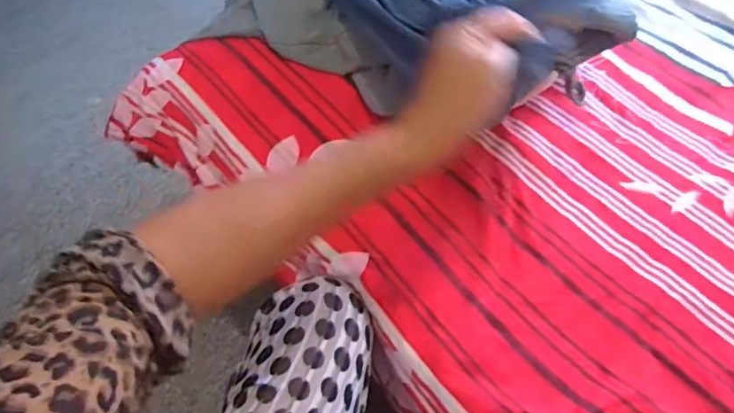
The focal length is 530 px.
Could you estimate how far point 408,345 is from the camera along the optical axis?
1.734 ft

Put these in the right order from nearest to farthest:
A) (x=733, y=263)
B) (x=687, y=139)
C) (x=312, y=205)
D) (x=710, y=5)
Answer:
(x=312, y=205) → (x=733, y=263) → (x=687, y=139) → (x=710, y=5)

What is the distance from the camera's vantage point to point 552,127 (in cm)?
61.5

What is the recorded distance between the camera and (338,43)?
0.664m

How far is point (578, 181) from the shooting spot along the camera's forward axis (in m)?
0.594

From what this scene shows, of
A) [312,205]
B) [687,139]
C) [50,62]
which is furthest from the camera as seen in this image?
[50,62]

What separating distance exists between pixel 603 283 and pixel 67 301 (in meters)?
0.467

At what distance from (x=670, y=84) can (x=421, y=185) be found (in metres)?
0.330

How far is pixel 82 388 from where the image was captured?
0.235m

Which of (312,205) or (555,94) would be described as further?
(555,94)

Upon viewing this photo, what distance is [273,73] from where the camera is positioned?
655 mm

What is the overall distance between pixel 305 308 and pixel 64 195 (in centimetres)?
87.2

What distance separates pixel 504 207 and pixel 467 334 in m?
0.133

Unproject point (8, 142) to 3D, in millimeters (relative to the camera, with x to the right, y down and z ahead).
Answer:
(-968, -169, 1284)

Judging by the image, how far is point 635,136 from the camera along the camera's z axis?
62.1cm

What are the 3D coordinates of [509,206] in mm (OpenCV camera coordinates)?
(139, -1, 573)

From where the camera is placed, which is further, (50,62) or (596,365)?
(50,62)

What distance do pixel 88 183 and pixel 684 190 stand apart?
1.099 metres

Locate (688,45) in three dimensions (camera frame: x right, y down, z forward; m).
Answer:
(0.374, -0.194, 0.692)

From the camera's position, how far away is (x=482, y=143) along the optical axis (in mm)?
600

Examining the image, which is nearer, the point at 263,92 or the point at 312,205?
the point at 312,205

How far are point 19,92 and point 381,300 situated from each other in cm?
131.2

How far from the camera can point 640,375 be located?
20.21 inches
